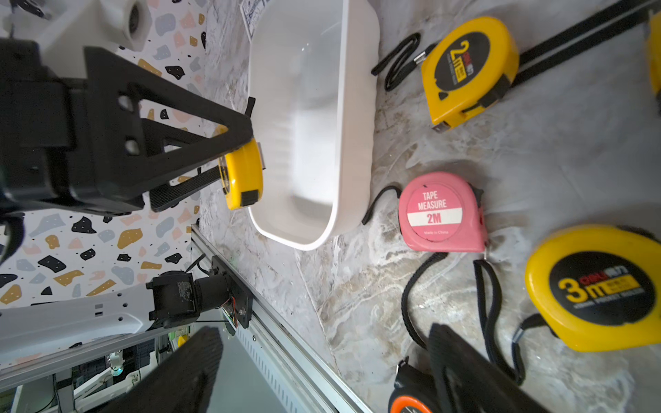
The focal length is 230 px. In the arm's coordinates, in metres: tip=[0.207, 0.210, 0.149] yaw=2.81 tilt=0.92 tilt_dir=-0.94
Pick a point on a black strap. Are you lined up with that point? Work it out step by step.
Black strap: pixel (437, 257)
Spot straight below the gripper: (451, 274)
Error right in the image ≈ -0.009 m
Error up in the image ≈ 0.013 m
Image right, in the arm's axes = (cos(yaw), sin(yaw)) = (cos(2.81), sin(2.81)) = (-0.946, 0.326)
Image up, in the arm's axes = (-sin(yaw), cos(yaw)) = (-0.326, -0.946)
Move = error right × image right + error up × image up = -0.009 × (-0.946, 0.326) + 0.013 × (-0.326, -0.946) = (0.004, -0.015) m
Target = tip + move = (0.207, 0.210) + (0.004, -0.015) = (0.211, 0.195) m
Distance to move = √(0.004² + (-0.015)²) = 0.016 m
Lined up (within 0.02 m)? 0.016 < 0.02, so yes
